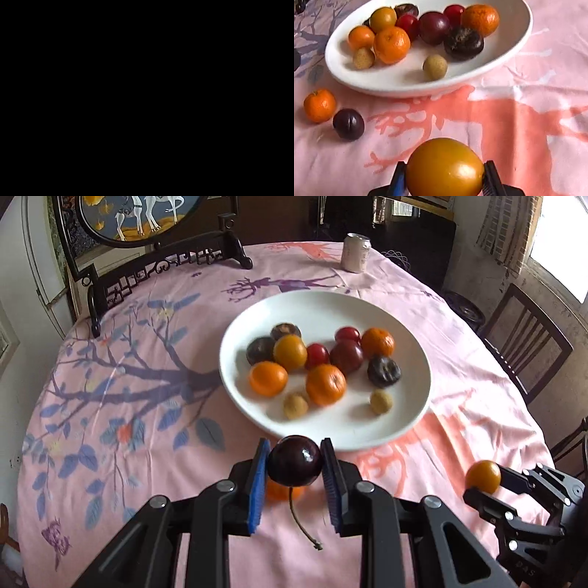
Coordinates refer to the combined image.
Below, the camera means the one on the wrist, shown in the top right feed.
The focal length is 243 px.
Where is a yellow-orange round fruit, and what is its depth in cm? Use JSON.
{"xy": [445, 174], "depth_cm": 10.2}
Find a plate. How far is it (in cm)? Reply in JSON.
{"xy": [506, 8], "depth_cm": 29.2}
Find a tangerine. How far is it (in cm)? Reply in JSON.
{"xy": [319, 105], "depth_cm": 21.9}
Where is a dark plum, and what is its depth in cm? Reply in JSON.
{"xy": [348, 124], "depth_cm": 19.6}
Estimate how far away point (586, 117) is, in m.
0.19
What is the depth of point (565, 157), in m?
0.17
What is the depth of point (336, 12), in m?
0.43
